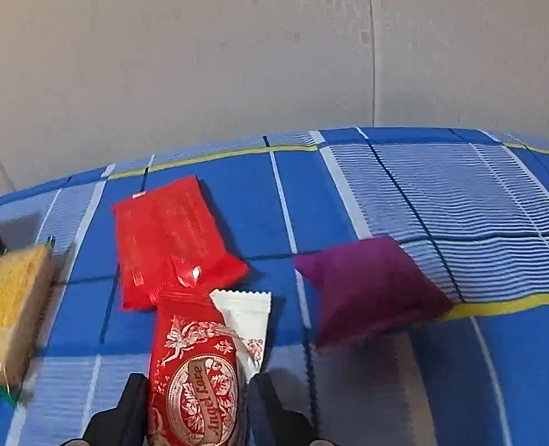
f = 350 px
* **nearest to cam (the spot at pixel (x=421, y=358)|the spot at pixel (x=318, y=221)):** the spot at pixel (x=421, y=358)
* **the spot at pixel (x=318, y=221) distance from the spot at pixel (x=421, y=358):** 96 mm
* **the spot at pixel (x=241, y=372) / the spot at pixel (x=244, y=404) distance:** 12 mm
